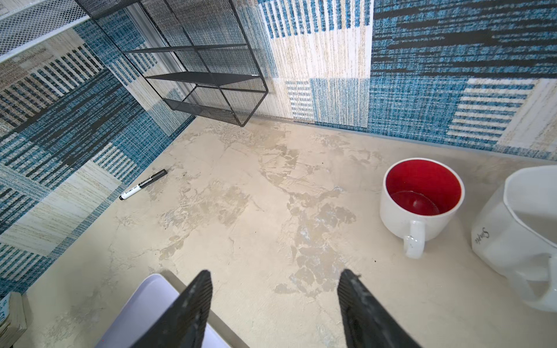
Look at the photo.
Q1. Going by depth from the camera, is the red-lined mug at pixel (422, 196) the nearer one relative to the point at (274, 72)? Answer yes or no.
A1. yes

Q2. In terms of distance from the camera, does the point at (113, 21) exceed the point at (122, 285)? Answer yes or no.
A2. yes

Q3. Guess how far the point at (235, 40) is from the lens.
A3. 47.4cm

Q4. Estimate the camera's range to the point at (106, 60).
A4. 55.2cm

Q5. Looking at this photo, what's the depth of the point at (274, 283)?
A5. 31.1cm

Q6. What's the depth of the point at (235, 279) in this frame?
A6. 33.4cm

